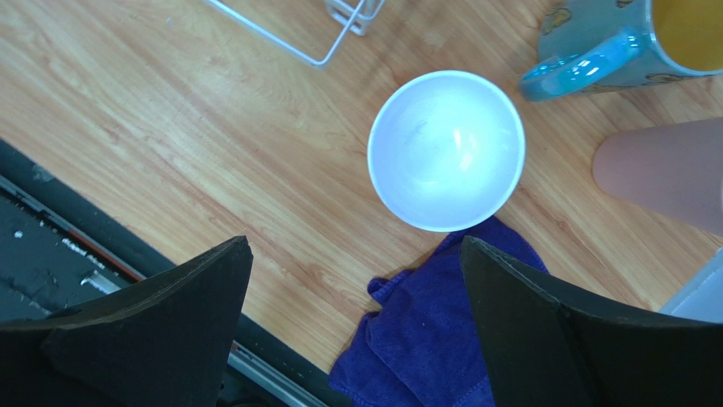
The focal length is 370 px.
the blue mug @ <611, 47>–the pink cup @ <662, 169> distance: 0.101 meters
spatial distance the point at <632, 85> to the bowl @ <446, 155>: 0.136 meters
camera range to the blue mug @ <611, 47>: 0.214 meters
